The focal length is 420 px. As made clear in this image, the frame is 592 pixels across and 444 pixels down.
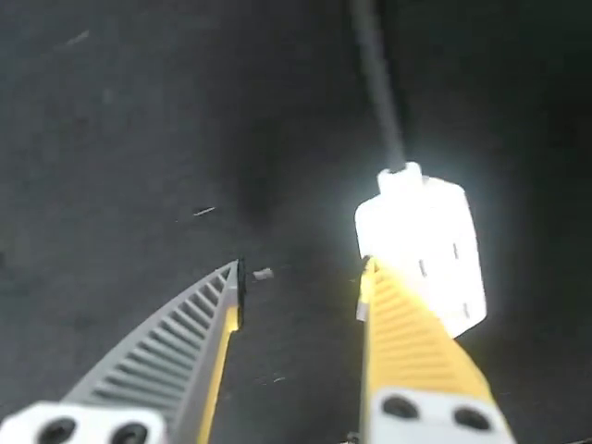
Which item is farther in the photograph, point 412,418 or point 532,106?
point 532,106

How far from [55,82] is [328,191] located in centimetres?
9.0

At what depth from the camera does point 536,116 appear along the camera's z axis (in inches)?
5.12

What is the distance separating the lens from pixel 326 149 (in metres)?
0.134

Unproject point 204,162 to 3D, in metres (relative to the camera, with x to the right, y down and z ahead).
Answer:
(-0.026, -0.018, 0.136)

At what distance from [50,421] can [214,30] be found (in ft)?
0.338

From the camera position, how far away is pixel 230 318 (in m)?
0.113

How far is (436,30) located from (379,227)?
60 mm

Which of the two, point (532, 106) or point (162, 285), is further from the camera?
point (162, 285)

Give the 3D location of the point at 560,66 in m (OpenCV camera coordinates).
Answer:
(0.081, -0.045, 0.124)

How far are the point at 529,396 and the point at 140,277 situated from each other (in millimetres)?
163

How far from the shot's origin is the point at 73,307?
15.8 centimetres

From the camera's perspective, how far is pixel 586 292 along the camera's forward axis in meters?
0.155

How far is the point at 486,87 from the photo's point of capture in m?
0.127

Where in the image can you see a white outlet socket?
(425, 251)

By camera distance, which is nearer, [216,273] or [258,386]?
[216,273]

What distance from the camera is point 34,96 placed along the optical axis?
128mm

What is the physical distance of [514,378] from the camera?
170 millimetres
